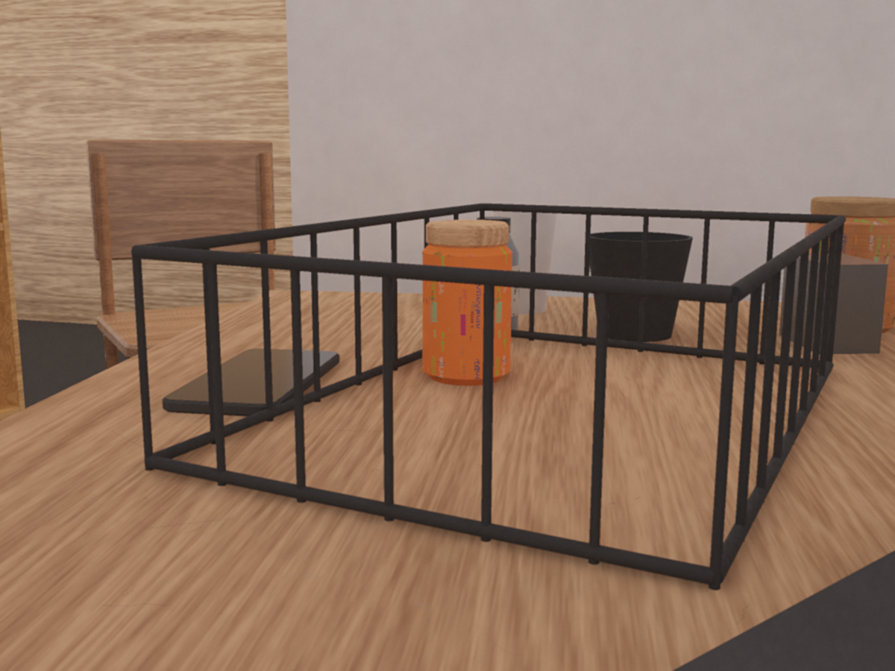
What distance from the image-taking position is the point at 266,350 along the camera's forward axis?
56.1 cm

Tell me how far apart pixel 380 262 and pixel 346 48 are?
0.82 m

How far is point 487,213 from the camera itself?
45.87 inches

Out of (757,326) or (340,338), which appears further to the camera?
(340,338)

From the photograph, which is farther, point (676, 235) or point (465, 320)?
point (676, 235)

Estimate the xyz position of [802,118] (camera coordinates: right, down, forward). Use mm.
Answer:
(411, -251, 1097)

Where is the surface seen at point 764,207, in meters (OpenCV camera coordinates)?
(0.374, -0.151, 1.122)

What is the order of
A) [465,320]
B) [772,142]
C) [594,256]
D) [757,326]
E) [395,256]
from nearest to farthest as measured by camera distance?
[757,326] < [465,320] < [395,256] < [594,256] < [772,142]

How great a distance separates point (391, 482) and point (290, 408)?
7.21 inches

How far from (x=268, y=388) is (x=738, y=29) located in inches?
30.83

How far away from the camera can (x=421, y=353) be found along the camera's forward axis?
72.8 centimetres

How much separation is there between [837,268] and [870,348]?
111mm

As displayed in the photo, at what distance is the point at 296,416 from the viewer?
432mm

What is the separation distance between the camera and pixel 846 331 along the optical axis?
756 mm

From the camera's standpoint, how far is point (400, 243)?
3.892ft

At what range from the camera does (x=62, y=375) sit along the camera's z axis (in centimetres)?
351.2

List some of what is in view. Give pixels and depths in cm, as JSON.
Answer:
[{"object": "cup", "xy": [629, 266], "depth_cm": 78.3}, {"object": "phone", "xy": [249, 382], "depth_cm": 62.8}]

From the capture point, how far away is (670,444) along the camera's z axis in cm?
52.8
